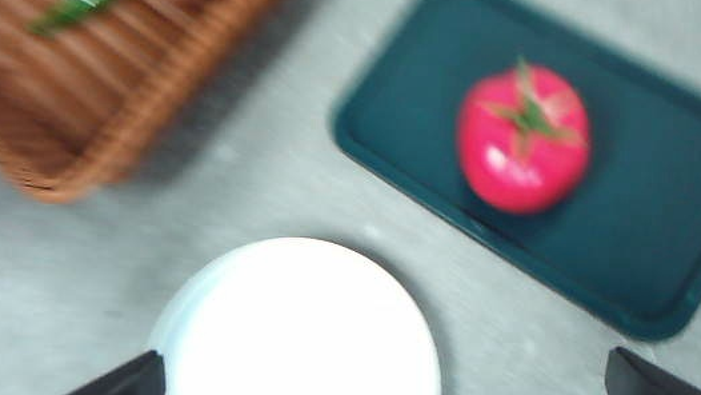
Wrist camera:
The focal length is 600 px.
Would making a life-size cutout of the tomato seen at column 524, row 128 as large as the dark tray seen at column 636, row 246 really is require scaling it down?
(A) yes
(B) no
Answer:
(B) no
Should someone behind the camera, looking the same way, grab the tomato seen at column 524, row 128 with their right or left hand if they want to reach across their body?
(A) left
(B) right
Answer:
(A) left
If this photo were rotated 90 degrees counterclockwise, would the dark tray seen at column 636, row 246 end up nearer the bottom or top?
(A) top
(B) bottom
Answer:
(A) top
